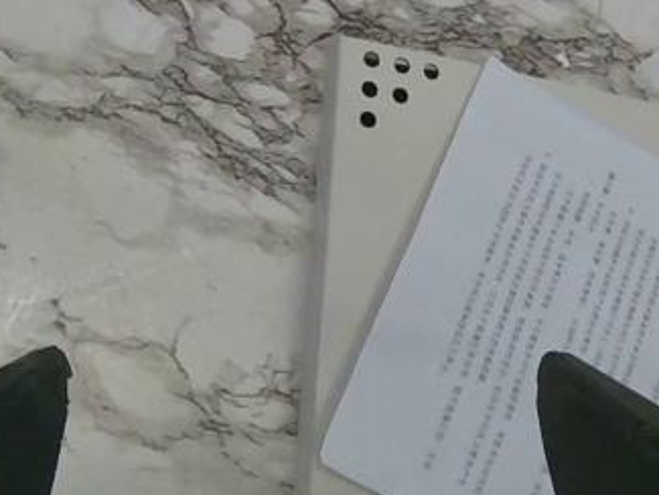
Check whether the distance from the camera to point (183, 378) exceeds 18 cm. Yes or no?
yes
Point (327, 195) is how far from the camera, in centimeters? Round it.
35 cm
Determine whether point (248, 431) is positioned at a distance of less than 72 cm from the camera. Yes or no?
yes
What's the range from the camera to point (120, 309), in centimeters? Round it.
34 cm
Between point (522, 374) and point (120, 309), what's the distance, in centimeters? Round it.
18 cm
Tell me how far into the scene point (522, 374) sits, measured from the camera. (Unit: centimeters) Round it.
36 cm
